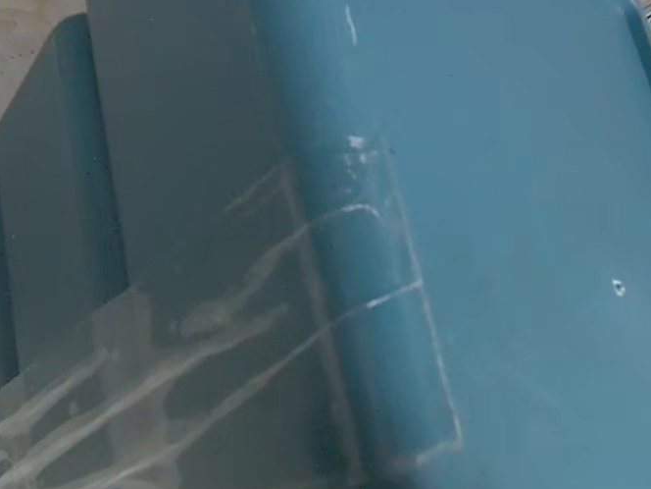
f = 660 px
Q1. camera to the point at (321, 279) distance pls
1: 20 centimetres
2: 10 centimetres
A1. 2

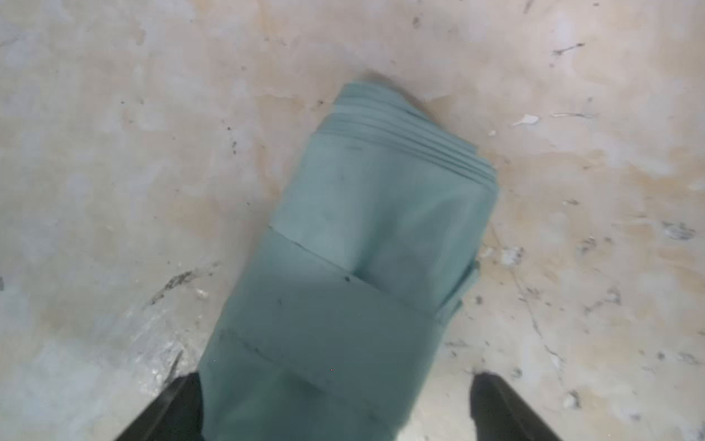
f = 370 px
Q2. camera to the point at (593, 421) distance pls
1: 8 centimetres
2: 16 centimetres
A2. 2

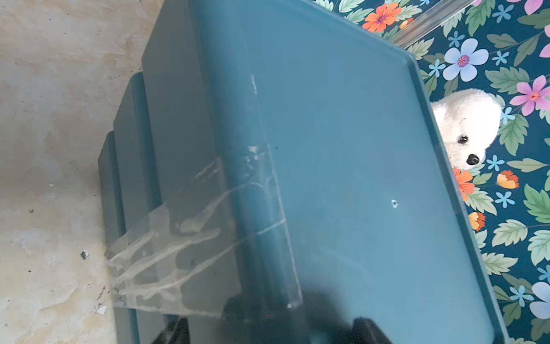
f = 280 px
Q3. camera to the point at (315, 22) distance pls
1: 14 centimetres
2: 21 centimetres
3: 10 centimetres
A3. 1

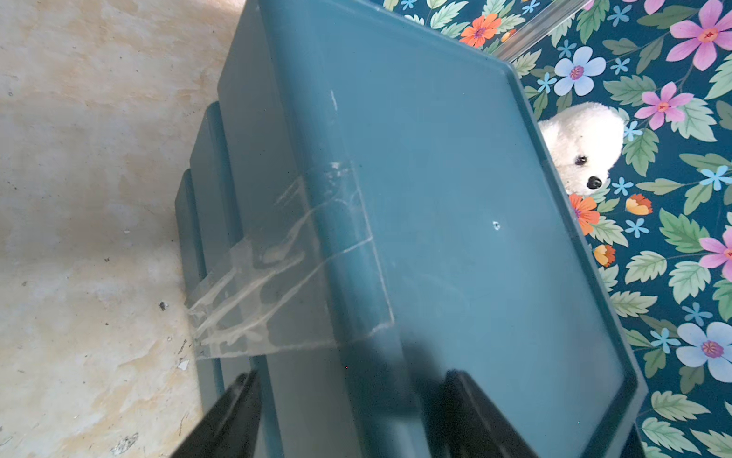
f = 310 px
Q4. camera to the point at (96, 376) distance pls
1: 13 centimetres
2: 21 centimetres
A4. 2

